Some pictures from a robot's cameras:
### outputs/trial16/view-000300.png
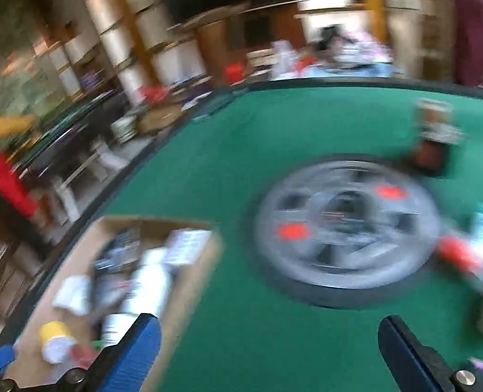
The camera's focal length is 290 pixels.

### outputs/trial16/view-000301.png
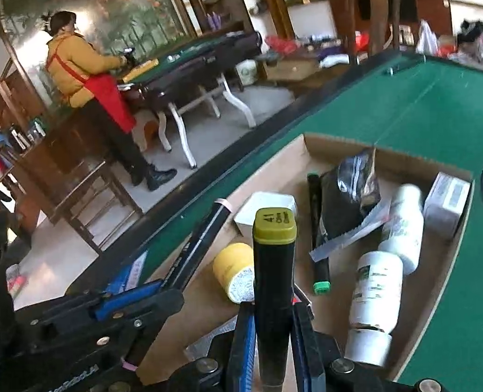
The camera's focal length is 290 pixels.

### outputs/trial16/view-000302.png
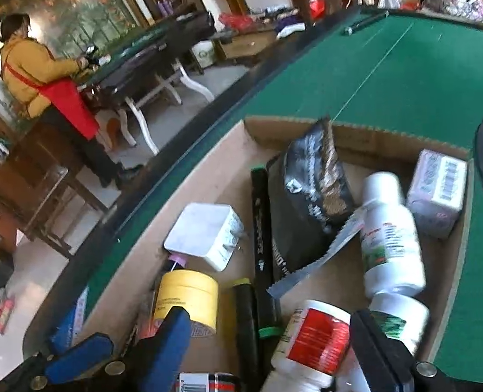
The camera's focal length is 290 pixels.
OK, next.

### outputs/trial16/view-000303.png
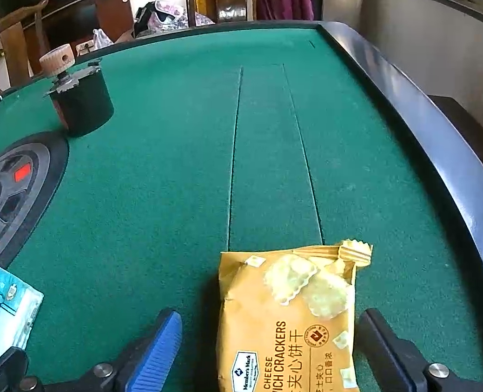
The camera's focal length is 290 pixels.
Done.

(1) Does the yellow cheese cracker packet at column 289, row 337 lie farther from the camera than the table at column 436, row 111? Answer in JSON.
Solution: {"value": false}
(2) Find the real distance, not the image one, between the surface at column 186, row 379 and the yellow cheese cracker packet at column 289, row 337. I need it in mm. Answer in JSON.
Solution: {"value_mm": 53}
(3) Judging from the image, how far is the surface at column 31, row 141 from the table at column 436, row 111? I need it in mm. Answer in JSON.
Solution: {"value_mm": 436}
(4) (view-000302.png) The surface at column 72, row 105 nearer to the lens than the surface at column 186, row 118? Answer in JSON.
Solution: {"value": true}
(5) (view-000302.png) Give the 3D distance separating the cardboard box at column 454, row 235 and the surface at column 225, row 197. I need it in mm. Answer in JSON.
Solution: {"value_mm": 183}
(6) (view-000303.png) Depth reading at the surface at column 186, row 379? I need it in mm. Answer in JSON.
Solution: {"value_mm": 101}
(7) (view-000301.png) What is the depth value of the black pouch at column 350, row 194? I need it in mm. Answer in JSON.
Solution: {"value_mm": 208}
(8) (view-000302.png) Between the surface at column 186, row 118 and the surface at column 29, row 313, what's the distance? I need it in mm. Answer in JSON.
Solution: {"value_mm": 1942}
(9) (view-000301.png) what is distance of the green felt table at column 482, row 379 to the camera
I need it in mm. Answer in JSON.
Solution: {"value_mm": 102}
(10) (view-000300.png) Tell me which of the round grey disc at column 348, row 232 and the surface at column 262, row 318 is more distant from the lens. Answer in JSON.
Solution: {"value": "round grey disc at column 348, row 232"}
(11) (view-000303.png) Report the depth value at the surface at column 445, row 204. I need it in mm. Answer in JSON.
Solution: {"value_mm": 149}
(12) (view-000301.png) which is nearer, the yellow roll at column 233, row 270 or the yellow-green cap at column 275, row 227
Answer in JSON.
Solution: {"value": "yellow-green cap"}
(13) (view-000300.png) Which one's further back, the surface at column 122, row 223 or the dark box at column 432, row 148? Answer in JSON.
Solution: {"value": "surface at column 122, row 223"}
